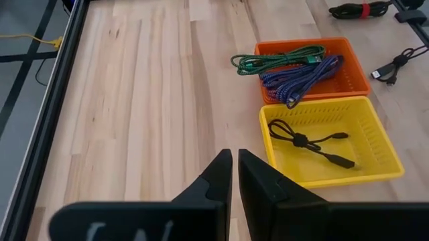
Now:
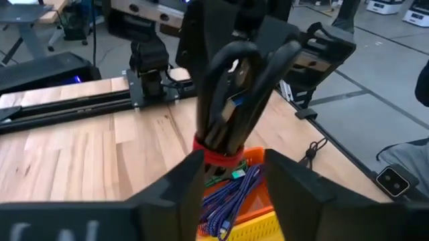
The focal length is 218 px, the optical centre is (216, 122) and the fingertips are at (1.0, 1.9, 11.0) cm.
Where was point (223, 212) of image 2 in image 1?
[294, 85]
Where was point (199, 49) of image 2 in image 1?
out of view
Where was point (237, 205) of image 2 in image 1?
[308, 84]
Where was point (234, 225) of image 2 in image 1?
[302, 100]
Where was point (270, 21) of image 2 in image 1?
out of view
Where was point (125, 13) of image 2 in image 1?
out of view
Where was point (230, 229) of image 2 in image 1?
[298, 101]
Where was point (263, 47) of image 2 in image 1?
out of view
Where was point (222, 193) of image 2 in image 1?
[294, 72]
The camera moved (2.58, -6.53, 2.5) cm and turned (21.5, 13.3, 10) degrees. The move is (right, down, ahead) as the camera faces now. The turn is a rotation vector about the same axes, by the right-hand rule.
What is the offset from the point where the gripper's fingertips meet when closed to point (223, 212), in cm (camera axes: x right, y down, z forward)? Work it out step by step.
In image 1: (294, 85)
Lens distortion: small
Corrected for the turn = (294, 85) rotated by (-21.5, -13.3, -10) degrees = (240, 159)
Disparity in y = 159 - 212 = -53 px
Pixels from centre = 159 - 122 = 37 px
Depth = (focal length * move down - pixels from centre * move ahead) / disparity = (218 * (-6.53) - 37 * 2.5) / (-53) = (-1423.54 - 92.5) / (-53) = -1516.04 / (-53) = 28.6 cm
Right of the camera ≈ 1.0 cm
Down from the camera ≈ 11.9 cm
Offset = (right, down, depth) - fingertips = (1.0, 11.9, 28.6) - (1.0, 1.9, 11.0) = (0.0, 10.0, 17.6) cm
Between the fingers? no
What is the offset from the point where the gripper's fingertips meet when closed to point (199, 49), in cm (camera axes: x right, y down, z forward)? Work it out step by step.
In image 1: out of view, so can't triangulate
Estimated depth ≈ 15.3 cm
Right of the camera = (x - centre x) * depth / focal length = (199 - 216) * 15.3 / 218 = -1.2 cm
Down from the camera = (y - centre y) * depth / focal length = (49 - 122) * 15.3 / 218 = -5.1 cm
Offset = (right, down, depth) - fingertips = (-1.2, -5.1, 15.3) - (1.0, 1.9, 11.0) = (-2.2, -7.0, 4.3) cm
Between the fingers? no
